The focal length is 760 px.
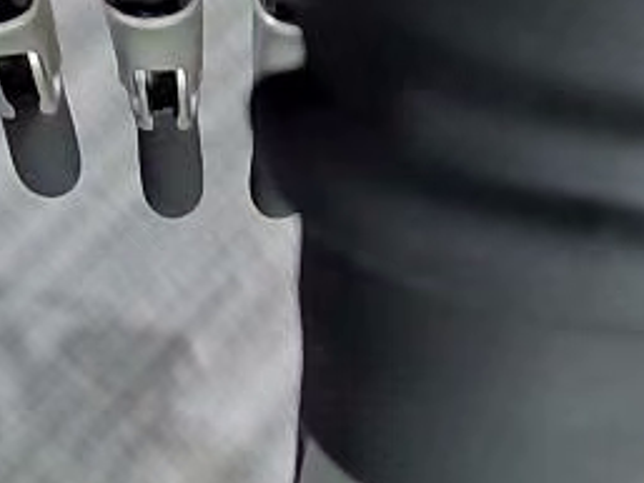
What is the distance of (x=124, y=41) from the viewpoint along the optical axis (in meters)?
0.156

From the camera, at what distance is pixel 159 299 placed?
1.974ft

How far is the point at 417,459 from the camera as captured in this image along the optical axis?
70 mm

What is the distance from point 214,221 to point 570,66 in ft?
1.939

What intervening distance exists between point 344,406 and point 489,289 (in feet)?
0.069

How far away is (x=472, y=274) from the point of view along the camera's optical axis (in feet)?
0.204

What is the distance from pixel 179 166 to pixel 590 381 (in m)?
0.132

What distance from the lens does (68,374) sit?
0.554 metres

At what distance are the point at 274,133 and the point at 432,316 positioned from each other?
22 mm

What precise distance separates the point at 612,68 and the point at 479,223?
1.3cm

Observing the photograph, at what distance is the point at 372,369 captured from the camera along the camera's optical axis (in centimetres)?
7.1

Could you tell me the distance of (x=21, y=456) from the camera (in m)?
0.526

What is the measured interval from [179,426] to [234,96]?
280mm

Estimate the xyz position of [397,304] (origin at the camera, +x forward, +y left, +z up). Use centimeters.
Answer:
(6.7, -0.7, -0.6)

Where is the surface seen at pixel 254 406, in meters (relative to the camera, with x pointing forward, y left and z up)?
(0.635, 0.058, -0.141)

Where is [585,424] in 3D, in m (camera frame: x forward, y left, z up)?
(0.068, -0.023, -0.016)

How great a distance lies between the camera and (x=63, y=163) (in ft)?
0.570

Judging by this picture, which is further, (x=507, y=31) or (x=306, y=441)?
(x=306, y=441)

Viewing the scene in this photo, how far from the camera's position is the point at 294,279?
0.673m

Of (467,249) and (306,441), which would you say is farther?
(306,441)
